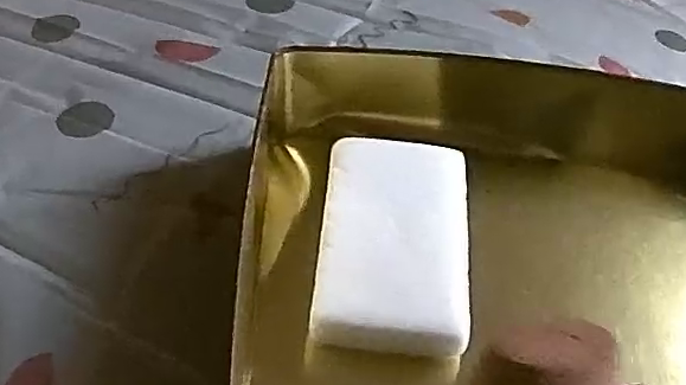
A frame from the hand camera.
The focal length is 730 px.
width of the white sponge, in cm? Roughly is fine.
~6cm.
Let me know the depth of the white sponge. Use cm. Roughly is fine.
~28cm.
